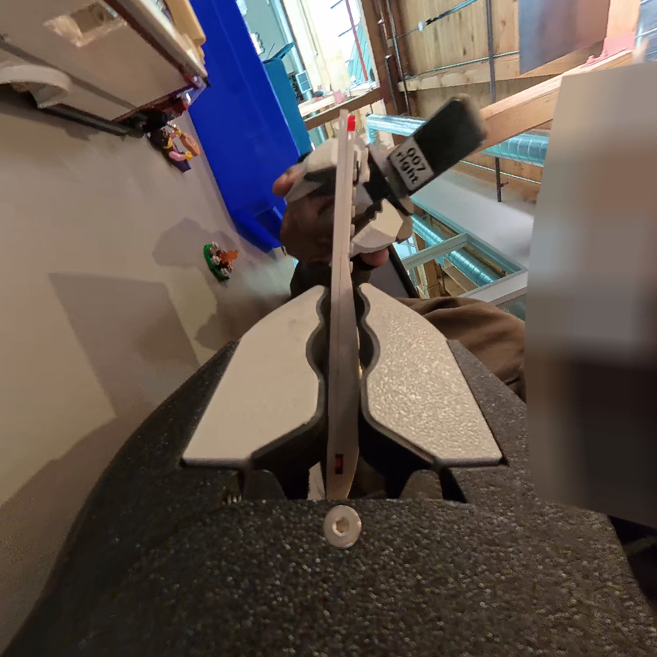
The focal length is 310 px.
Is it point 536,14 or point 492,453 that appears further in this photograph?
point 536,14

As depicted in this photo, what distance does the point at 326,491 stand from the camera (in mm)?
108

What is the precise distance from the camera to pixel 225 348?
0.311 feet

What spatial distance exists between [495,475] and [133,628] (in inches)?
2.38

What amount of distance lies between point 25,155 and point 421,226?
16.703 feet

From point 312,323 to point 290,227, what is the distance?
21.7 cm

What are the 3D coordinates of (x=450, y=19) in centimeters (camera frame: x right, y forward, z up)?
(152.9, 364.6, 385.2)

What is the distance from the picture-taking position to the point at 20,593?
0.254ft

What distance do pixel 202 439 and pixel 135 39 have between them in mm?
148

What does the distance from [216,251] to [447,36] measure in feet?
17.772

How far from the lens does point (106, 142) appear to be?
0.179 metres

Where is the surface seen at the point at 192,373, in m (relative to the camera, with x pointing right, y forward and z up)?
(-0.072, 0.174, -0.024)

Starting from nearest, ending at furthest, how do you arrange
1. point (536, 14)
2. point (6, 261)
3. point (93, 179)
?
point (6, 261) < point (93, 179) < point (536, 14)

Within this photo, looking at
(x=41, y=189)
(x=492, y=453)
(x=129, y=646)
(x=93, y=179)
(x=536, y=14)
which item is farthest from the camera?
(x=536, y=14)

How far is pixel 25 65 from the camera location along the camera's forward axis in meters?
0.110

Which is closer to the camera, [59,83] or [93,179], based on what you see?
[59,83]

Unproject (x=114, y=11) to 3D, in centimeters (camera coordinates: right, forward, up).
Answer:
(-6.9, 10.1, 10.4)

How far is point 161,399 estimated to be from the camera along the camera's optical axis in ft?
0.471

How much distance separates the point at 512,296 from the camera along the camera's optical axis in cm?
244.5

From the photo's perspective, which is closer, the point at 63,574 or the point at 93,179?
the point at 63,574

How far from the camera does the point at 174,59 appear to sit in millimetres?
141

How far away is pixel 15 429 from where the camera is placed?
0.088m

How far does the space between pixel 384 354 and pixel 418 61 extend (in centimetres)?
641.6
